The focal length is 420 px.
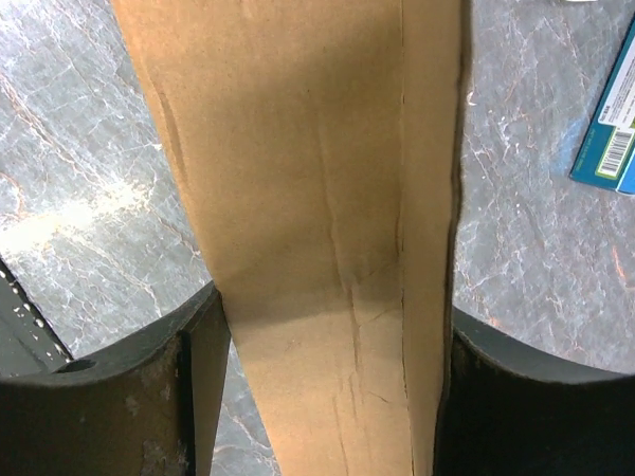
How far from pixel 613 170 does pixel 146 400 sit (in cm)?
42.7

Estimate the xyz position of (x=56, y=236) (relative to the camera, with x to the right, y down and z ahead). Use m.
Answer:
(-0.179, -0.001, 0.284)

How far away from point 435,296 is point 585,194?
0.41 metres

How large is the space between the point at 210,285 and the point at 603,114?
1.332ft

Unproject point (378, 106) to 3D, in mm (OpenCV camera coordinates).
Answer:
(14, -31, 96)

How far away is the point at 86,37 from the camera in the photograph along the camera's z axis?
0.25 metres

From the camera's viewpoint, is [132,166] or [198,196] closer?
[198,196]

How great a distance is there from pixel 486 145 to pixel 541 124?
6.1 cm

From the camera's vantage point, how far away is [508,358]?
0.08 meters

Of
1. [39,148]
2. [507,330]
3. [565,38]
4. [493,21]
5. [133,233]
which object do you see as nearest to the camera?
[39,148]

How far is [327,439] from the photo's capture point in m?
0.17

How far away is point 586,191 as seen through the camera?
0.42 m

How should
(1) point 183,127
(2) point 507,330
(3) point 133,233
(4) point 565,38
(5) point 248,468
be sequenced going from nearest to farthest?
(1) point 183,127, (3) point 133,233, (4) point 565,38, (5) point 248,468, (2) point 507,330

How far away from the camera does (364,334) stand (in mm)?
139

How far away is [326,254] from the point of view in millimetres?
120

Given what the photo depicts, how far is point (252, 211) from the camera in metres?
0.11

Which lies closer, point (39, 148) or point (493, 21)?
point (39, 148)

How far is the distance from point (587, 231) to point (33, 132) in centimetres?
51.0

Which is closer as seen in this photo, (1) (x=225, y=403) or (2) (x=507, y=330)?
(1) (x=225, y=403)

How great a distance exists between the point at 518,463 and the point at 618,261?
52.2 centimetres

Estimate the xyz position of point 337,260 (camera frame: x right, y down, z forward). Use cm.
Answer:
(0.6, 0.7, 12.2)

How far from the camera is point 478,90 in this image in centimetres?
34.0

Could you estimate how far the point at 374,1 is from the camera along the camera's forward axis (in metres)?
0.08
